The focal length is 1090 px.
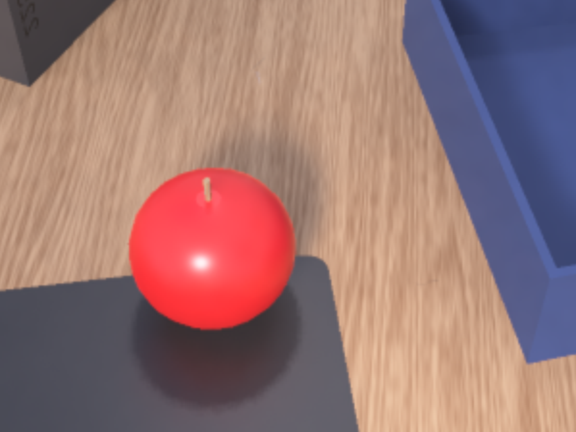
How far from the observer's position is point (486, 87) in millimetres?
535

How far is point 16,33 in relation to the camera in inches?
20.28

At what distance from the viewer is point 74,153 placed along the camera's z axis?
513mm

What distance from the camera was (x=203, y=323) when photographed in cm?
42.4
